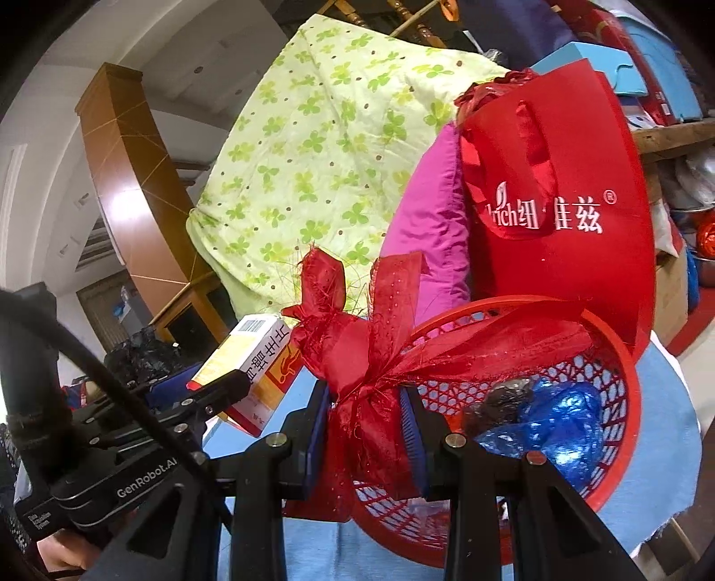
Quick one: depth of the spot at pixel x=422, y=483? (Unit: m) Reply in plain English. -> From where the picture was taken, the spot at pixel x=422, y=483 is about 0.070 meters away.
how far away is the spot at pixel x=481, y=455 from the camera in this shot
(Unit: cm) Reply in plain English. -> The camera is separated from the spot at pixel x=481, y=455 by 6.8 centimeters.
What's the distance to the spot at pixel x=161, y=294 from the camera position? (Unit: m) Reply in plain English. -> Looking through the camera, the spot at pixel x=161, y=294 is about 1.093 meters away.
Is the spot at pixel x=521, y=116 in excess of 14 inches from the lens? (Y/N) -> N
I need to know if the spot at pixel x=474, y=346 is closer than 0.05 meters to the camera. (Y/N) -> N
